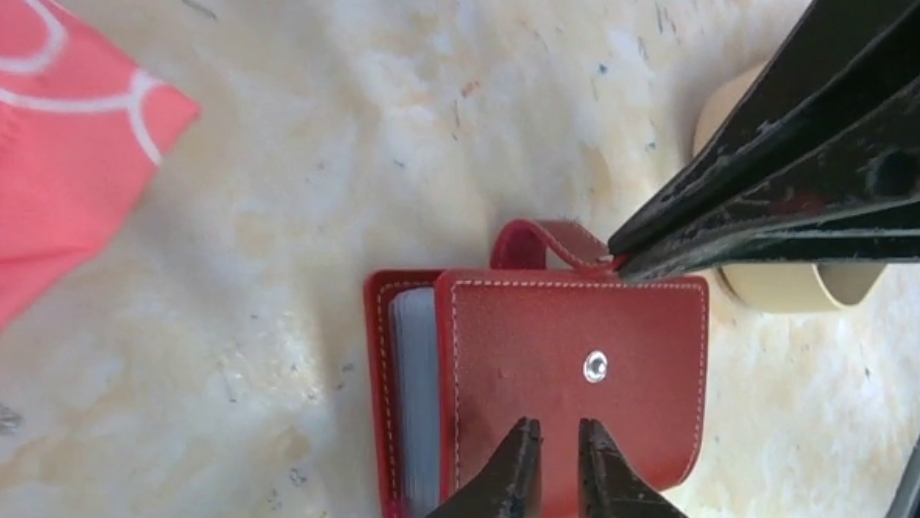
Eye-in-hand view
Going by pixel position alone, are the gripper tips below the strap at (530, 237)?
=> Yes.
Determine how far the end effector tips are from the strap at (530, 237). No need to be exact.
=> My estimate: 3in.
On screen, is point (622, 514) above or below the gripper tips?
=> In the camera image, point (622, 514) is below the gripper tips.
